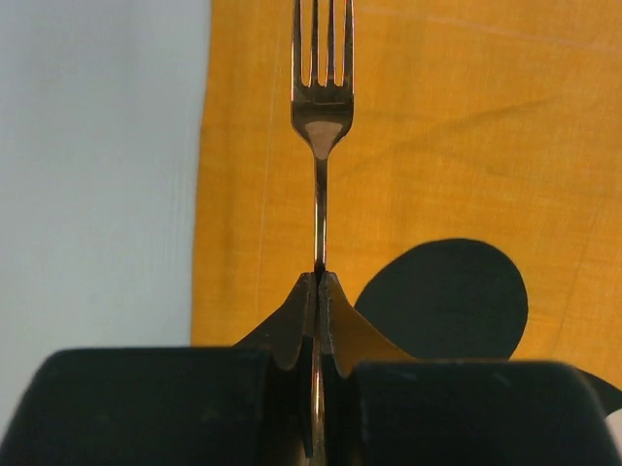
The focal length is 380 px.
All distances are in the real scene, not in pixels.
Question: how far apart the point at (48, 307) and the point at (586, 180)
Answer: 0.408 metres

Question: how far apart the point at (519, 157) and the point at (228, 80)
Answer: 0.208 metres

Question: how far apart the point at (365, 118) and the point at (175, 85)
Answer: 0.128 metres

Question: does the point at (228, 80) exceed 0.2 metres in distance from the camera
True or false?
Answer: true

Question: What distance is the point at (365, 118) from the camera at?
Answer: 0.258 metres

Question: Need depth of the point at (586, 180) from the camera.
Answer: 0.273 metres

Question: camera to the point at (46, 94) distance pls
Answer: 0.246 metres

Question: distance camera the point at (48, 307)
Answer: 0.280 metres

